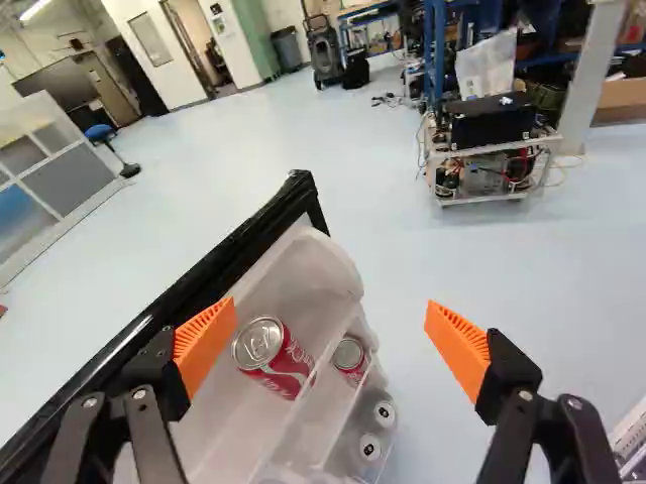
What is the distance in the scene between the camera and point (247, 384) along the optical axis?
0.268m

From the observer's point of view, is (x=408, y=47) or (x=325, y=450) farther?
(x=408, y=47)

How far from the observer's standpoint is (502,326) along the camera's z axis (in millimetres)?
861

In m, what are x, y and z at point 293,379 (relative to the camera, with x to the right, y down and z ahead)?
(-0.042, 0.136, 0.256)

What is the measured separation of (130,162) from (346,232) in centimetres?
439.5

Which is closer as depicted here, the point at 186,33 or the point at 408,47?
the point at 408,47

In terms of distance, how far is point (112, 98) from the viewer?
583.5 cm

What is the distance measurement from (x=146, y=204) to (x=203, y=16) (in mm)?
5357

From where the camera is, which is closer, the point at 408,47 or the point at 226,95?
the point at 408,47

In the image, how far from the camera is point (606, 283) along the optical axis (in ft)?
2.822

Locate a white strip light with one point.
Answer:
(33, 11)

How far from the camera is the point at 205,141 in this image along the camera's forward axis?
3.596 m

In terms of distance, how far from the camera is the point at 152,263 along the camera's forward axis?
5.557ft

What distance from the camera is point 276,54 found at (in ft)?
19.521

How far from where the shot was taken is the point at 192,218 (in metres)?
2.031

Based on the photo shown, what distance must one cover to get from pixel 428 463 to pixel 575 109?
1.861 metres

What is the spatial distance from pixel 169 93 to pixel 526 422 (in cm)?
825.2

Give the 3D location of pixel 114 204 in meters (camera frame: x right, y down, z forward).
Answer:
(-2.529, -0.556, 2.752)
